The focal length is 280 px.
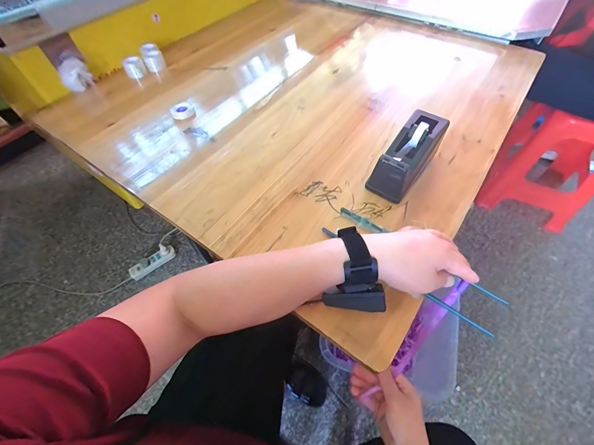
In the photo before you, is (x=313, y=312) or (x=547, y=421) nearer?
(x=313, y=312)

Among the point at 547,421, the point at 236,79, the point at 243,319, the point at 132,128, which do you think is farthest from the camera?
the point at 547,421

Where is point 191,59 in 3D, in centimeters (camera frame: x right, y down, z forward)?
(-28.0, -43.2, 74.0)

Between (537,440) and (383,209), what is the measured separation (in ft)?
3.120

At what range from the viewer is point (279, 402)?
1.772 ft

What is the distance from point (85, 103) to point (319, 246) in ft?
2.181

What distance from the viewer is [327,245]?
0.310m

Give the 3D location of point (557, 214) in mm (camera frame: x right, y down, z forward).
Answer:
(1071, -31, 1153)

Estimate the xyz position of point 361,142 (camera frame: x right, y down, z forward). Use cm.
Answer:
(12.1, -15.0, 52.0)

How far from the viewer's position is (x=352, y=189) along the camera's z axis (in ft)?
1.482

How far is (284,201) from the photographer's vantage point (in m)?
0.446

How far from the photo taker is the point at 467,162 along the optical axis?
48.5 centimetres

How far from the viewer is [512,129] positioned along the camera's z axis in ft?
4.333

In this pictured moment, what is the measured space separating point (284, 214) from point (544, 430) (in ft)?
3.477

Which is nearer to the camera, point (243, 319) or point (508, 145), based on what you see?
point (243, 319)

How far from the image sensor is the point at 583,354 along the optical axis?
3.044 feet

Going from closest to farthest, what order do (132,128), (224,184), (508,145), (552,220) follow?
(224,184), (132,128), (552,220), (508,145)

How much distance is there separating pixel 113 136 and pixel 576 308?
1.534 metres

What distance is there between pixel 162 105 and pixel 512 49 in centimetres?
85.1

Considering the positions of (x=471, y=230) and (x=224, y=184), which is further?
(x=471, y=230)

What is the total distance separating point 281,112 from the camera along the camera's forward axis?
58.3 centimetres

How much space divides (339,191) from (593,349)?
1.146 metres

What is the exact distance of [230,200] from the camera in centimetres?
44.8
